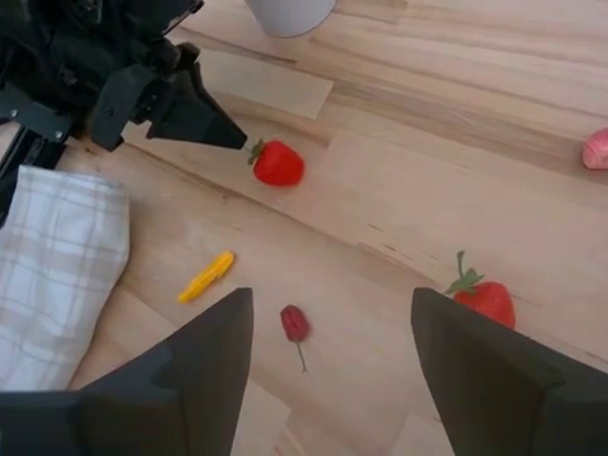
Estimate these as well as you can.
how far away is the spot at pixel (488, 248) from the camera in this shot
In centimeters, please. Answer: About 30.7 cm
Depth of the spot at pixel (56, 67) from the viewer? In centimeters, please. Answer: About 30.7 cm
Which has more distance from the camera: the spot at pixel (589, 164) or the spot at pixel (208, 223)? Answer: The spot at pixel (208, 223)
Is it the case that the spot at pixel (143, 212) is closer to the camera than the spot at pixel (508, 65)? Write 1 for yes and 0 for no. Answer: 0
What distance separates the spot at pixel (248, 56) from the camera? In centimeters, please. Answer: About 44.4 cm
